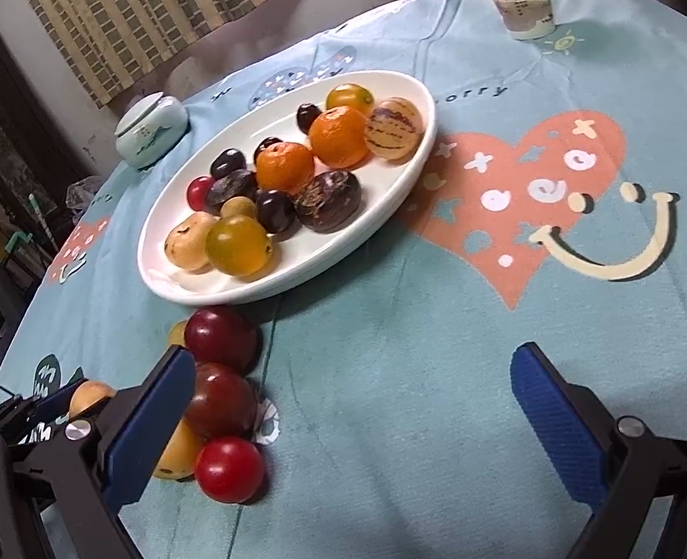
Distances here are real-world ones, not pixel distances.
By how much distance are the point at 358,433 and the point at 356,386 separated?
2.3 centimetres

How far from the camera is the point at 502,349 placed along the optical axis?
0.481ft

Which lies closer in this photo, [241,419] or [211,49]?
[241,419]

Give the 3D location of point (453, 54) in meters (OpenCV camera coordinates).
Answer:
(0.106, -0.216, 0.312)

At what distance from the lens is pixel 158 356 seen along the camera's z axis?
0.809 ft

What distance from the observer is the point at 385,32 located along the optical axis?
431 mm

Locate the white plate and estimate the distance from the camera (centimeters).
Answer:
(293, 281), 19.5 centimeters

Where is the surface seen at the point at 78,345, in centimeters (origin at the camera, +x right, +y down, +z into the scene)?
(-26.2, 7.2, 30.8)

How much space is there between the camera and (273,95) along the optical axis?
0.47 metres

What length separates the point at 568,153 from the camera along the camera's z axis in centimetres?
18.3

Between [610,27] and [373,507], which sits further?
[610,27]

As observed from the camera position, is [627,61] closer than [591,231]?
No

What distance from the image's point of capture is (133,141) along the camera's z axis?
0.51 metres

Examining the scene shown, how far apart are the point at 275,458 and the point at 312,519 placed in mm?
36

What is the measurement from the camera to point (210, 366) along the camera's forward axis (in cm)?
17.5

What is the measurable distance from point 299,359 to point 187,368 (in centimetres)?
8.9

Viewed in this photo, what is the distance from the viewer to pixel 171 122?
0.53 meters

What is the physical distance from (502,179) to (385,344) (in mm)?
114

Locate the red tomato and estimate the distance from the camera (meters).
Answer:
[229, 466], 0.145 meters
